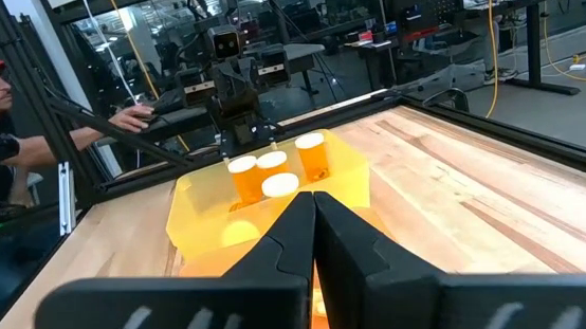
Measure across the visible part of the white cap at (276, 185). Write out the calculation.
True size ~ 4.3 cm
Endpoints: (263, 188), (298, 181)
Size in pixels = sqrt((298 - 263)**2 + (188 - 181)**2) = 36 px
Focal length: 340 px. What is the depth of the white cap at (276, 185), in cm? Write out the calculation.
Depth = focal length * true size / size in pixels = 340 * 4.3 / 36 = 40.6 cm
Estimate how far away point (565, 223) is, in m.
0.320
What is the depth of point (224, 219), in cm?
37.9
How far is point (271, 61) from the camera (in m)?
0.608
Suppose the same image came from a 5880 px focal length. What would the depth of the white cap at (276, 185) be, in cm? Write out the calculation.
Depth = focal length * true size / size in pixels = 5880 * 4.3 / 36 = 702.3 cm
